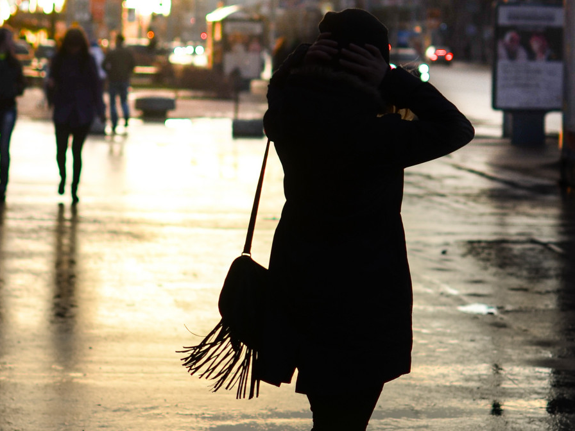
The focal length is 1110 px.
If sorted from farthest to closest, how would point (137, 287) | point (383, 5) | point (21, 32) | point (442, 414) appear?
point (383, 5)
point (21, 32)
point (137, 287)
point (442, 414)

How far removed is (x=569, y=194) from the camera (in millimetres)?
13594

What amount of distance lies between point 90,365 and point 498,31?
53.1 ft

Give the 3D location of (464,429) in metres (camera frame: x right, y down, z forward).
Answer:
(0.77, 0.93, 4.88)

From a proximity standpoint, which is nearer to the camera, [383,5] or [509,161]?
[509,161]

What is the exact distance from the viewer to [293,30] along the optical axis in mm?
23310

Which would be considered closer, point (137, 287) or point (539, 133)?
point (137, 287)

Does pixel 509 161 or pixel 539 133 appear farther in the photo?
pixel 539 133

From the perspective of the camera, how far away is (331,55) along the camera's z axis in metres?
3.15

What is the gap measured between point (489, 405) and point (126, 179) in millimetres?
9093

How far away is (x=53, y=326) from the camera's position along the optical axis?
6561mm

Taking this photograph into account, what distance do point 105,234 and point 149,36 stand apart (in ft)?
145

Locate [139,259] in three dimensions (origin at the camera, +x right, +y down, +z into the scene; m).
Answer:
(-1.17, 0.35, 8.76)

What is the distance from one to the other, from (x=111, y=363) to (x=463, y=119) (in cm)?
313

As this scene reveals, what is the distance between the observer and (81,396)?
5.20m

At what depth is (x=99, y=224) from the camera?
33.9 feet

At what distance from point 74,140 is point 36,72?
1197 inches

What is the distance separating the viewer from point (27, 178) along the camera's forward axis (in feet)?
45.0

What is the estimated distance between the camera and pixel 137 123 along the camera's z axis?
23.6 m

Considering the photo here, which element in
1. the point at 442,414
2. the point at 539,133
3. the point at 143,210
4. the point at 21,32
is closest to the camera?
the point at 442,414

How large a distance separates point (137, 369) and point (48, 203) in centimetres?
621

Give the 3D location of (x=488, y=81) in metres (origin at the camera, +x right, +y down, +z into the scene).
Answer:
(8.02, -5.34, 44.62)

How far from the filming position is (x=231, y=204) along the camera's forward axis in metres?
12.0
